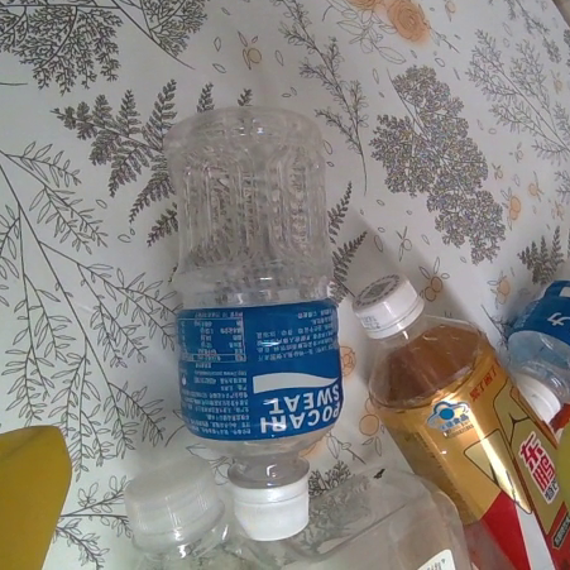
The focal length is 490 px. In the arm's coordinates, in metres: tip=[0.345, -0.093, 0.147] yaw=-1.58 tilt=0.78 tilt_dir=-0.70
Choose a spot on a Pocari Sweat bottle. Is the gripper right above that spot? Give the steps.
Pocari Sweat bottle: pixel (258, 344)
Where the gripper would land: (142, 384)
Error right in the picture ≈ 0.023 m
Error up in the picture ≈ 0.017 m
Picture right, in the arm's axes = (cos(yaw), sin(yaw)) = (cos(-1.58), sin(-1.58)) = (-0.009, -1.000)
Picture up, in the arm's axes = (-sin(yaw), cos(yaw)) = (1.000, -0.009)
Move = error right * picture right + error up * picture up = 0.023 * (-0.009, -1.000) + 0.017 * (1.000, -0.009) = (0.017, -0.023) m
Target = tip + move = (0.345, -0.093) + (0.017, -0.023) = (0.362, -0.116) m
Length of the move = sqrt(0.017^2 + (-0.023)^2) = 0.029 m
Lined up (within 0.02 m)? 0.029 >= 0.02, so no
